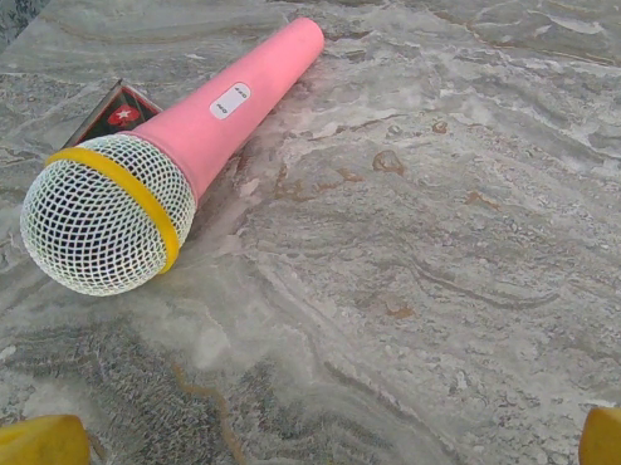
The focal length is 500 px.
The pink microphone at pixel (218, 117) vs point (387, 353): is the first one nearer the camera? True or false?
False.

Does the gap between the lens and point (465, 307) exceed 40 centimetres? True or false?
False.

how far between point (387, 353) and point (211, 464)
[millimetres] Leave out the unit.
64

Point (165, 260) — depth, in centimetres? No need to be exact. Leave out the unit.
17

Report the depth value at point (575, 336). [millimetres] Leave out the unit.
159

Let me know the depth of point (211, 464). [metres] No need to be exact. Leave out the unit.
0.14

